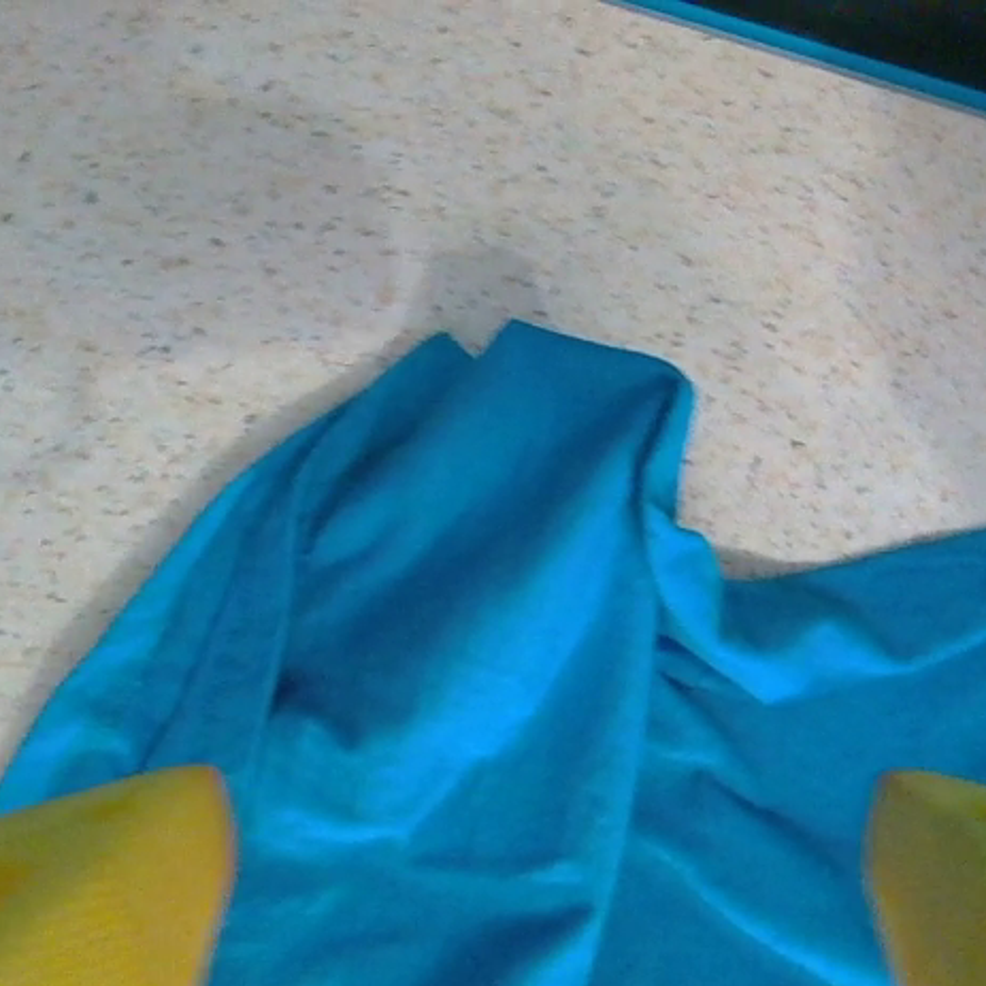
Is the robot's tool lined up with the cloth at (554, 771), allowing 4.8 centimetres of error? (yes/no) No
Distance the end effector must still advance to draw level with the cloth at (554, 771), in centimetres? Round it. 12 centimetres
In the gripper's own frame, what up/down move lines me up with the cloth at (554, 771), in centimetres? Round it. 11 centimetres down
